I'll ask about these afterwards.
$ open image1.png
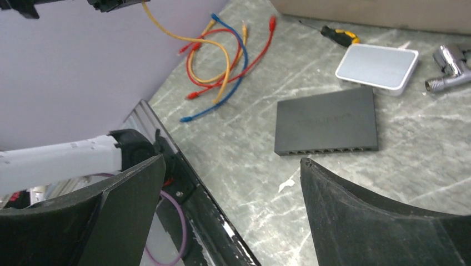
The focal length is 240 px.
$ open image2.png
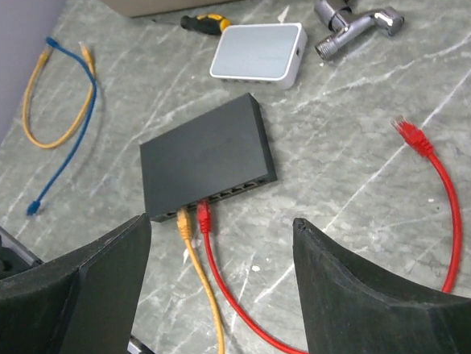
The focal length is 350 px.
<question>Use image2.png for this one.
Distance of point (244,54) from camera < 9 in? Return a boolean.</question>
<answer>False</answer>
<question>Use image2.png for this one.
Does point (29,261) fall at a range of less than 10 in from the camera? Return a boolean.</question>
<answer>False</answer>
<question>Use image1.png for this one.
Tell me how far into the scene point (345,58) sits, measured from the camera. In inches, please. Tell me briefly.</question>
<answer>Along the camera's viewing axis, point (345,58) is 16.2 in out.</answer>
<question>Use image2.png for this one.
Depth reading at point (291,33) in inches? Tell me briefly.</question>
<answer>The depth of point (291,33) is 15.0 in.</answer>
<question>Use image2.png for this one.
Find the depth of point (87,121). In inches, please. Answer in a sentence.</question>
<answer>Seen from the camera, point (87,121) lies at a depth of 20.4 in.</answer>
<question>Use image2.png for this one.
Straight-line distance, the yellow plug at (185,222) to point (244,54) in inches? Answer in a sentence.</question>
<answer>Taking depth into account, the yellow plug at (185,222) and point (244,54) are 8.0 in apart.</answer>
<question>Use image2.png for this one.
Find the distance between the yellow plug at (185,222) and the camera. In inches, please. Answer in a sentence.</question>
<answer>The camera sees the yellow plug at (185,222) at a depth of 15.3 in.</answer>
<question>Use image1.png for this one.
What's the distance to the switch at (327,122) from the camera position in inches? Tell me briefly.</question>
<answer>The switch at (327,122) is at a depth of 15.2 in.</answer>
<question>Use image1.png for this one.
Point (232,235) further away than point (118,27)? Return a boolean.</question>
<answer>False</answer>
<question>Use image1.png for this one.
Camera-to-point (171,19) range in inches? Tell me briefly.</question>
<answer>By my estimate, point (171,19) is 26.3 in from the camera.</answer>
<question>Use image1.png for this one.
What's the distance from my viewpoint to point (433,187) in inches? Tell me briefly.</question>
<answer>The depth of point (433,187) is 12.0 in.</answer>
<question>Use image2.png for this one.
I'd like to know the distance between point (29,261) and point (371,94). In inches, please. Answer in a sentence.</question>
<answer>Measured point to point, point (29,261) and point (371,94) are 20.8 in apart.</answer>
